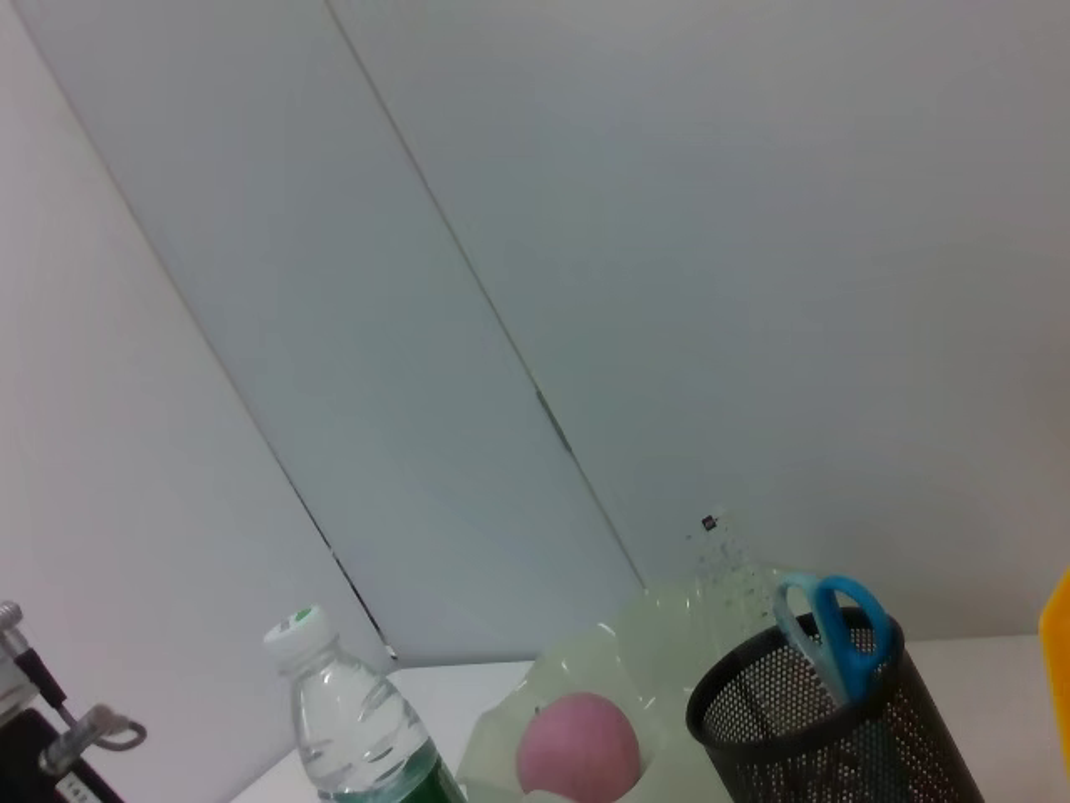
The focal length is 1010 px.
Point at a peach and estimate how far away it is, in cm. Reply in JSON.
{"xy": [575, 746], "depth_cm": 52.6}
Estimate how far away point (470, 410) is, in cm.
73.1
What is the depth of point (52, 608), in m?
0.836
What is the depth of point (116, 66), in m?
0.843
